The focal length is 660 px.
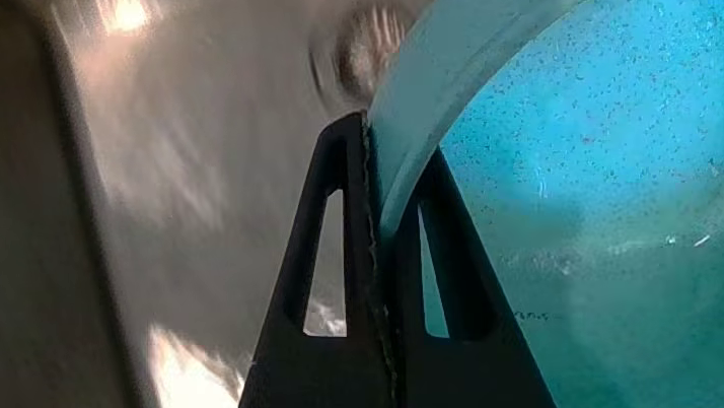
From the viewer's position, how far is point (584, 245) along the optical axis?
16.4 cm

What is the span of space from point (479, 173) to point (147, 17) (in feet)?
1.259

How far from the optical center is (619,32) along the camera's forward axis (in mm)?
144

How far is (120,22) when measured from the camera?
46.4cm

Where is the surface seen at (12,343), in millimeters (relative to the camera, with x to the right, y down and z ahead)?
(-147, 59, 268)

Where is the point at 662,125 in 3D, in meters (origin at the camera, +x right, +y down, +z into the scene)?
(0.068, -0.018, 0.155)

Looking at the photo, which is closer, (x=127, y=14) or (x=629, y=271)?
(x=629, y=271)

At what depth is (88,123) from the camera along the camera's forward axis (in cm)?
45.2

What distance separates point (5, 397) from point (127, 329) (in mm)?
172

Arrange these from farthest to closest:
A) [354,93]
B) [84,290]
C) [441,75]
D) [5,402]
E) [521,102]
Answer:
1. [354,93]
2. [84,290]
3. [5,402]
4. [521,102]
5. [441,75]

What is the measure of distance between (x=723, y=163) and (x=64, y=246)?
32.6 cm

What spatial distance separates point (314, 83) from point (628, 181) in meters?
0.337

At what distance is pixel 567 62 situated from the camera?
14.6 cm

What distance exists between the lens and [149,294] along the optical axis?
0.430 meters

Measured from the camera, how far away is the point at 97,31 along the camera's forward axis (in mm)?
464

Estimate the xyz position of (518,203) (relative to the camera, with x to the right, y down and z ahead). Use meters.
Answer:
(0.037, 0.000, 0.161)

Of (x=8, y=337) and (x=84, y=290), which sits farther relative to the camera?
(x=84, y=290)

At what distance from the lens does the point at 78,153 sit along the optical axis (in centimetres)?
43.9

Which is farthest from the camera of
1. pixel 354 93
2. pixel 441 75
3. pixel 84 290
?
pixel 354 93

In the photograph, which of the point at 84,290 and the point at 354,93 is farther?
the point at 354,93

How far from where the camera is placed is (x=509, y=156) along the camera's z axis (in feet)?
0.512

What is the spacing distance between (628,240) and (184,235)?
0.334 metres

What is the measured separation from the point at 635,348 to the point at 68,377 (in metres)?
0.260
